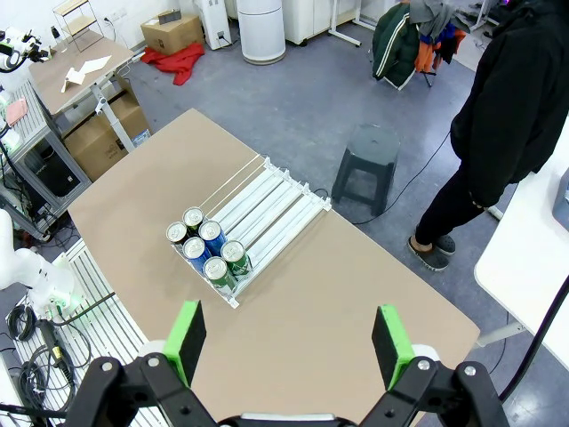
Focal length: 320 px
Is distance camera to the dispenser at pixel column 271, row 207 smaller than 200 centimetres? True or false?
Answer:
true
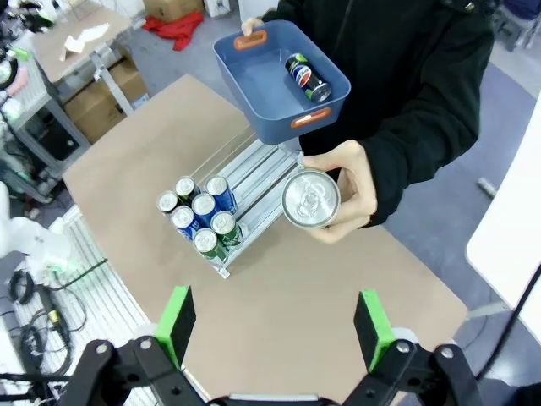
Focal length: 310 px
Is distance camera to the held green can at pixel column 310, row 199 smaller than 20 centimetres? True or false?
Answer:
false
